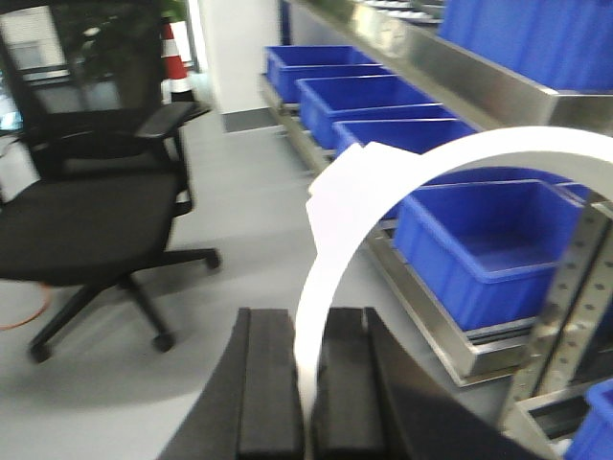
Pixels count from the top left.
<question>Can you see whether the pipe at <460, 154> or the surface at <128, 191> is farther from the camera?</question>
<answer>surface at <128, 191></answer>
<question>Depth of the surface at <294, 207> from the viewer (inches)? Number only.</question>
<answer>81.8</answer>
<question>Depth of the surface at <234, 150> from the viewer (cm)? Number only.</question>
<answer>257.5</answer>
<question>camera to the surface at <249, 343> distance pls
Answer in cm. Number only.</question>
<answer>9.5</answer>
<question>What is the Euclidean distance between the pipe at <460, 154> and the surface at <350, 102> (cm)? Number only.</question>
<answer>200.4</answer>
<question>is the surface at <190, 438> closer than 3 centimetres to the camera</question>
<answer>no</answer>
